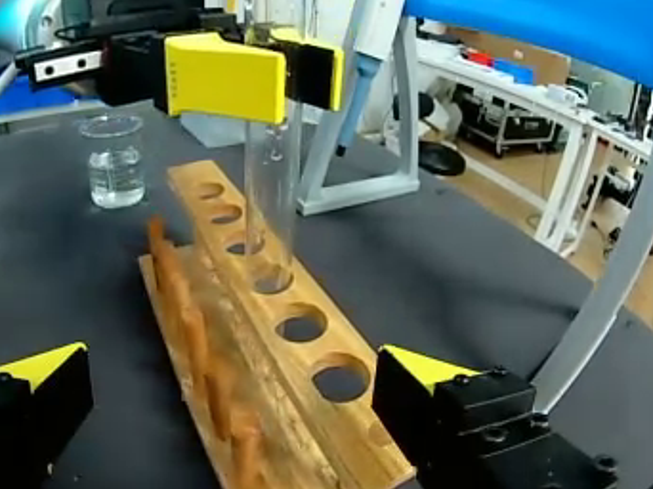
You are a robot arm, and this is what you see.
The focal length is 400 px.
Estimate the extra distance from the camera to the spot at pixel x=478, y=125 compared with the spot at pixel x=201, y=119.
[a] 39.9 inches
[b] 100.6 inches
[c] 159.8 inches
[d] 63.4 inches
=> b
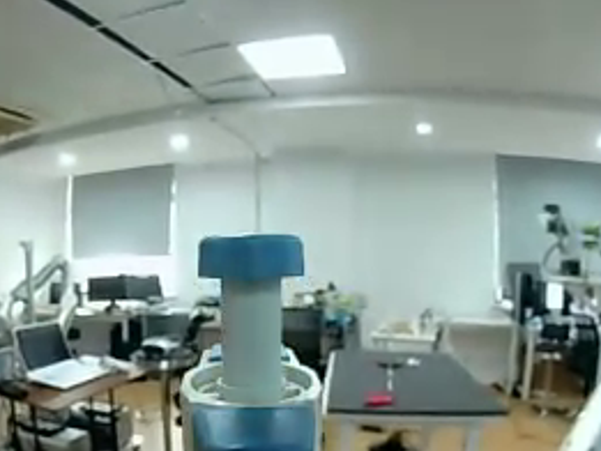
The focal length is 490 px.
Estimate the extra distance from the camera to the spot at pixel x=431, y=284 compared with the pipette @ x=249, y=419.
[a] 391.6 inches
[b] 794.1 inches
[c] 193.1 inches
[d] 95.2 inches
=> c
